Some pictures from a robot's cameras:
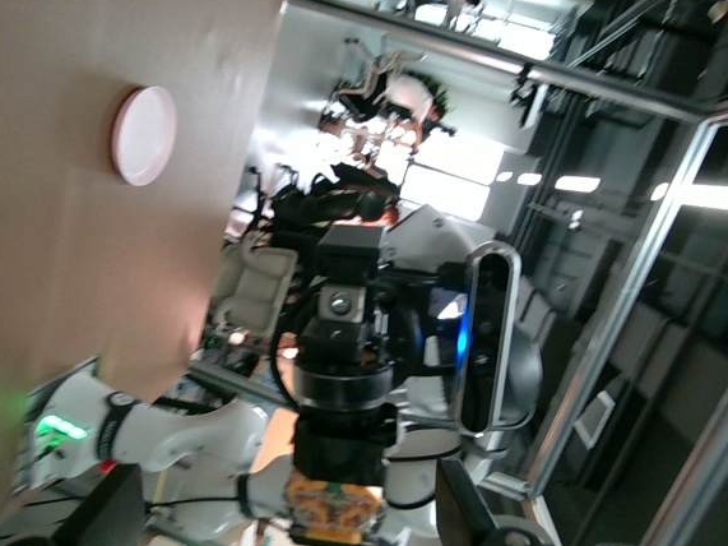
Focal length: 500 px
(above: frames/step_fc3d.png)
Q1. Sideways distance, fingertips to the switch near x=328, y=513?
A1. right: 1.3 cm

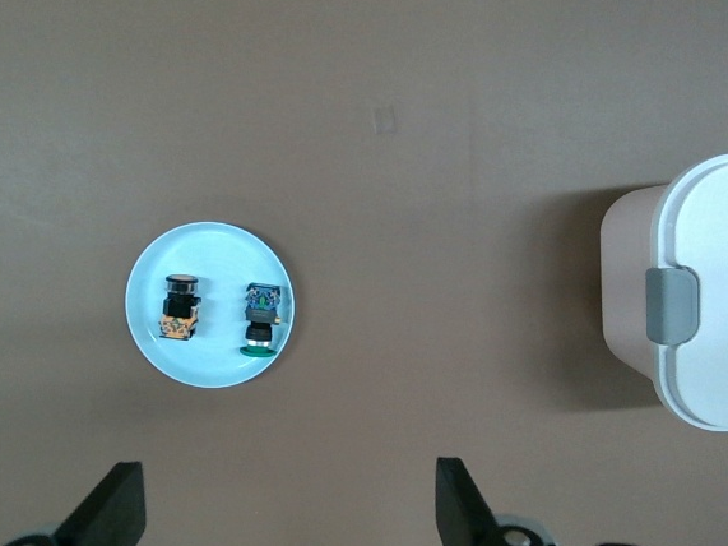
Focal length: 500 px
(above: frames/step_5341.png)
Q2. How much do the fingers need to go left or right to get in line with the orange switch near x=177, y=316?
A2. left: 14.6 cm

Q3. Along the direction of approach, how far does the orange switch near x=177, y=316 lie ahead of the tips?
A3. 36.2 cm

